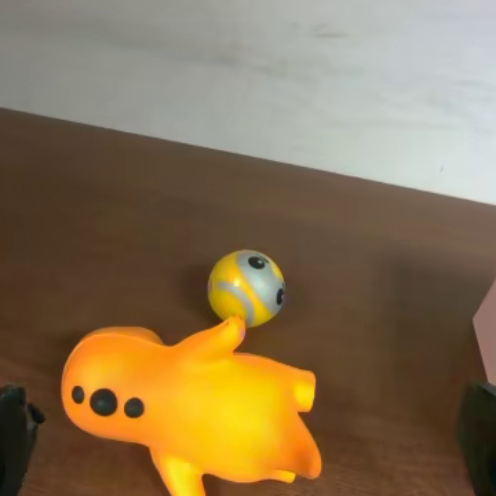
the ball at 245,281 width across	2.1 inches
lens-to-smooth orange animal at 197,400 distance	8.5 inches
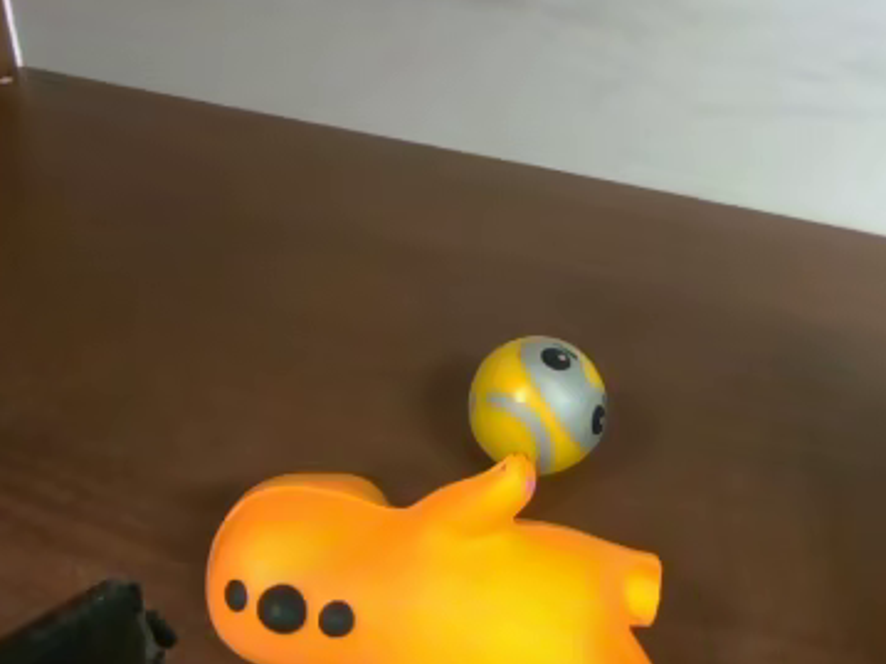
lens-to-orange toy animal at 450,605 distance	8.4 inches
